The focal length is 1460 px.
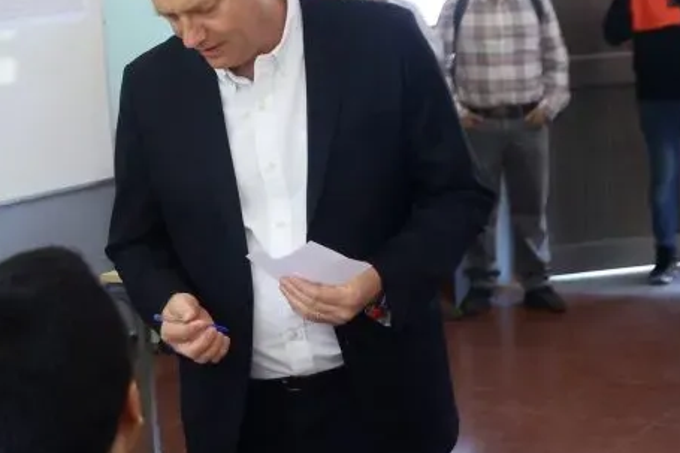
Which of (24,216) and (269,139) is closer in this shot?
(269,139)

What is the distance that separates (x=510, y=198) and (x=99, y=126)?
6.34 feet

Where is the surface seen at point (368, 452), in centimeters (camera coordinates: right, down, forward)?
(4, 34, 217)

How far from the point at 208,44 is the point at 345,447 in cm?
63

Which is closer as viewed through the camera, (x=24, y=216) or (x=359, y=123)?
(x=359, y=123)

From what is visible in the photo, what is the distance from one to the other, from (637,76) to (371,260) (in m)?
5.04

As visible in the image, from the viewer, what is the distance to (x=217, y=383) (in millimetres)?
2174

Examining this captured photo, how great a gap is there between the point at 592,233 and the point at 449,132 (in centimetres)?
533

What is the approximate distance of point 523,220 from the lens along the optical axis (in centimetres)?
671

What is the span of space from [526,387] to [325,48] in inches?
138

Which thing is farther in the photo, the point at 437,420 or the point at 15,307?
the point at 437,420

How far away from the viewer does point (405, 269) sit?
2.12m

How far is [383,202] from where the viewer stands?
2175 millimetres

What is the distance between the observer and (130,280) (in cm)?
224

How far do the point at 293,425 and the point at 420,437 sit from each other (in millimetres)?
191

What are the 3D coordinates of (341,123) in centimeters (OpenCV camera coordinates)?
(0, -15, 212)

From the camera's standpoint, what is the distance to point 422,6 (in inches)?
300

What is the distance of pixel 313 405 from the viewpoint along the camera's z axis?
216 centimetres

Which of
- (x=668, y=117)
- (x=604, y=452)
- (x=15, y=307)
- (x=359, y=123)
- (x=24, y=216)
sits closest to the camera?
(x=15, y=307)

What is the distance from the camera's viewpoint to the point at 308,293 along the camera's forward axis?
6.70 ft

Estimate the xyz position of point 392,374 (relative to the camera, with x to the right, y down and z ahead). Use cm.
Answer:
(8, 22, 217)

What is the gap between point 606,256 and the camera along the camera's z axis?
7.43 meters

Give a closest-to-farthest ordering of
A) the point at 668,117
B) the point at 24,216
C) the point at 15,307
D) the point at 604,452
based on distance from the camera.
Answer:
the point at 15,307, the point at 604,452, the point at 24,216, the point at 668,117
